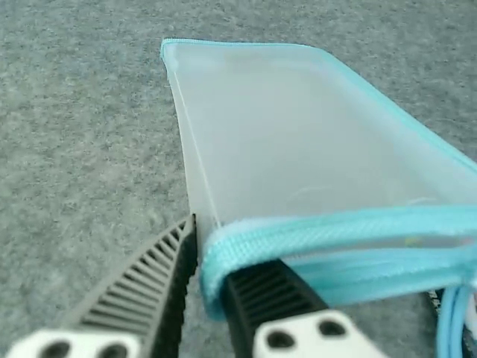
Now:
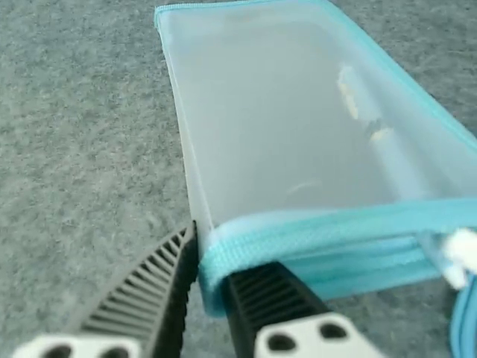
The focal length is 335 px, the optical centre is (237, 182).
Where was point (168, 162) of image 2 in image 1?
[178, 166]
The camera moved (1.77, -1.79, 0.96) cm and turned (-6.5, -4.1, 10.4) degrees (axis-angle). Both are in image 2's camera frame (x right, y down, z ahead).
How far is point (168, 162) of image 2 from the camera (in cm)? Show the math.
In image 1: (178, 166)
Lens distortion: small
Corrected for the turn = (178, 166) rotated by (6.5, 4.1, -10.4) degrees = (197, 137)
Disparity in x = 197 − 168 = 29 px
Pixels from centre = 197 − 237 = -40 px
Depth = (focal length × move right − pixels from centre × move ahead) ÷ disparity = (335 × 1.77 − (-40) × 0.96) ÷ 29 = (592.95 − (-38.4)) ÷ 29 = 631.35 ÷ 29 = 21.8 cm
